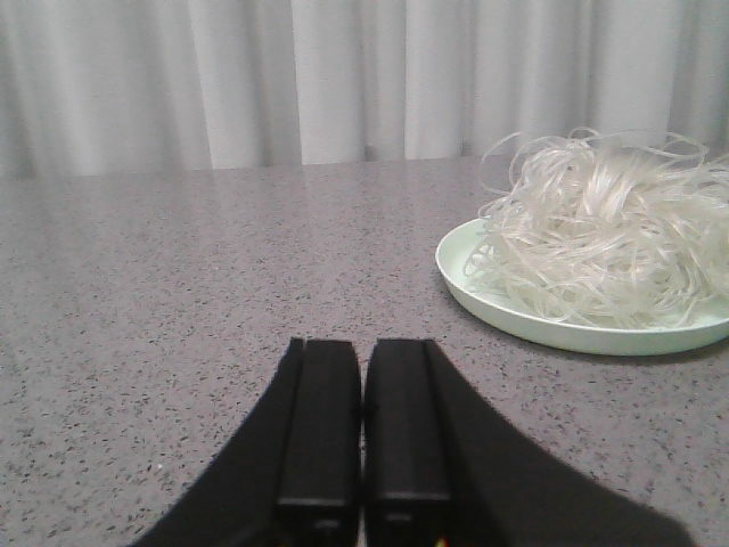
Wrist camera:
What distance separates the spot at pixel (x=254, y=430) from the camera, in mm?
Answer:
81 mm
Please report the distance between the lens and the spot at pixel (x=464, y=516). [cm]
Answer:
7.1 cm
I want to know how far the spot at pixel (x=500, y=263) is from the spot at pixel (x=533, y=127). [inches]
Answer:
16.4 in
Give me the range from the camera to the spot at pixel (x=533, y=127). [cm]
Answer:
68.9 cm
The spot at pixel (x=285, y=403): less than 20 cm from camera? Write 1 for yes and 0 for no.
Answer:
1
